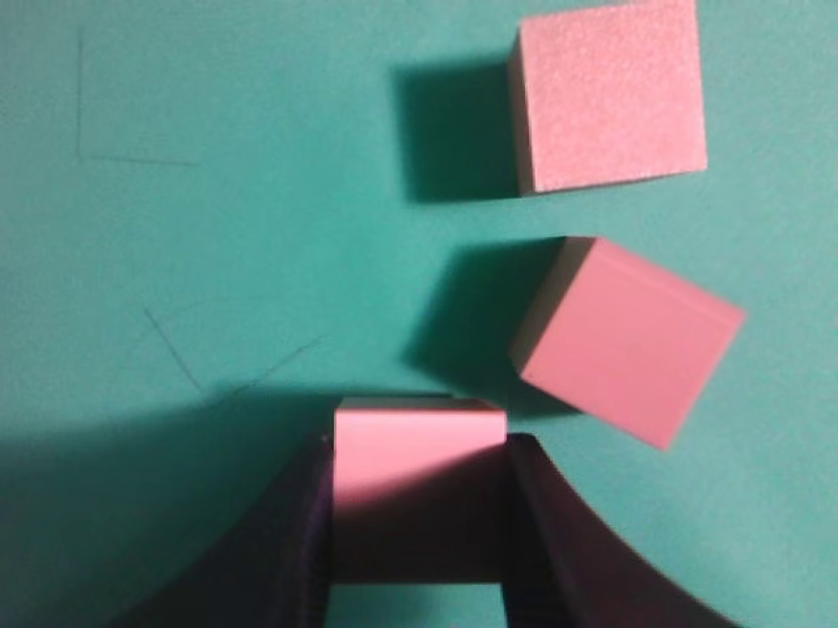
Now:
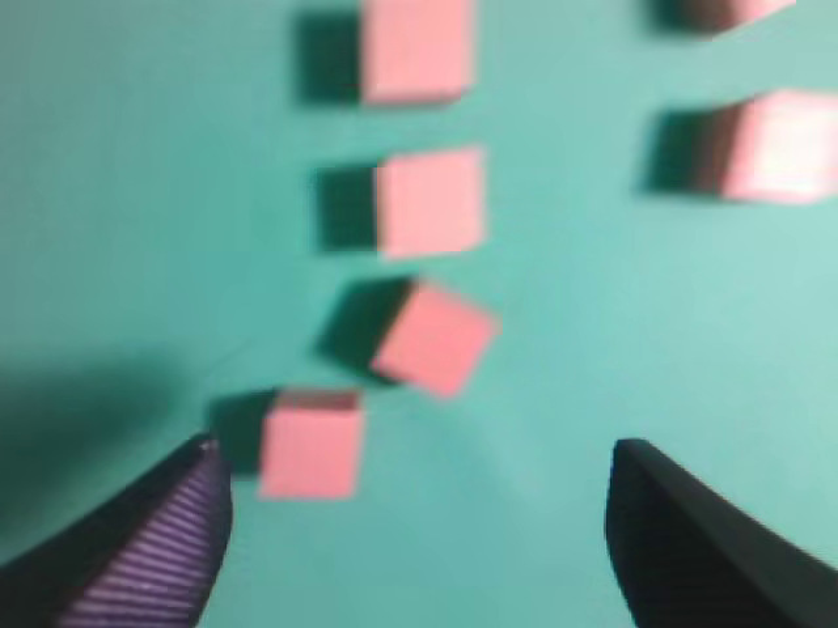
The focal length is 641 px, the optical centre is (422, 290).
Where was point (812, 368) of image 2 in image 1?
out of view
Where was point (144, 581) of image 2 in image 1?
on the gripper
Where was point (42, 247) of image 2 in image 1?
[6, 200]
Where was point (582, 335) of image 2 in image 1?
out of view
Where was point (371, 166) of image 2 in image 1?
[500, 54]
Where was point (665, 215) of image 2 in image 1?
out of view
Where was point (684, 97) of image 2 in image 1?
out of view
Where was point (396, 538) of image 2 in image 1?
out of view
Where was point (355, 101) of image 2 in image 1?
out of view
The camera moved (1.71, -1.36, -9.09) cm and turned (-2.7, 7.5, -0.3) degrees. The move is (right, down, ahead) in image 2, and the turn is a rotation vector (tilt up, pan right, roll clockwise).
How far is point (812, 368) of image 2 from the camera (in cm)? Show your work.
Same point in image 1: out of view, so can't triangulate
Depth by eye ≈ 26.1 cm
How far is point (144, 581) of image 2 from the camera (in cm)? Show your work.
Same point in image 1: it moves with the camera, so can't triangulate
Depth by eye ≈ 7.2 cm
